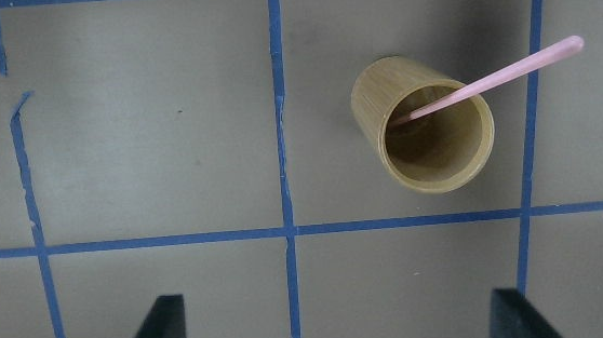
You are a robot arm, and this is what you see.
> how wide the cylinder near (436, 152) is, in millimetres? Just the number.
79
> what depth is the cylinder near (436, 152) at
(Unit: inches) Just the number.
16.2
